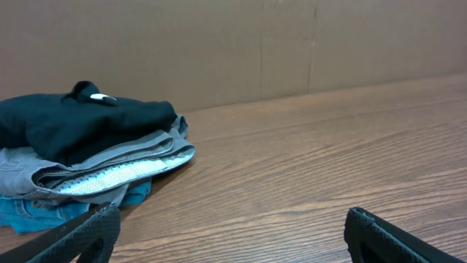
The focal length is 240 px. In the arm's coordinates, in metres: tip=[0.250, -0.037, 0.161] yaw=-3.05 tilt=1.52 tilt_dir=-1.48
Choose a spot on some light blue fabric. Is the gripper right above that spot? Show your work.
Light blue fabric: at (28, 218)
Going straight down, the gripper lands: below the picture
Gap right in the picture ≈ -0.263 m
Gap up in the picture ≈ 0.135 m
Picture right, in the arm's axes = (cos(yaw), sin(yaw)) = (cos(-3.05), sin(-3.05)) = (-0.996, -0.091)
Picture up, in the arm's axes = (-sin(yaw), cos(yaw)) = (0.091, -0.996)
Move = gap right × picture right + gap up × picture up = -0.263 × (-0.996, -0.091) + 0.135 × (0.091, -0.996) = (0.274, -0.111) m
Goal = tip + move = (0.250, -0.037) + (0.274, -0.111) = (0.524, -0.148) m
Length of the move = √(0.274² + (-0.111)²) = 0.296 m
Lined up (within 0.02 m)? 0.296 ≥ 0.02, so no
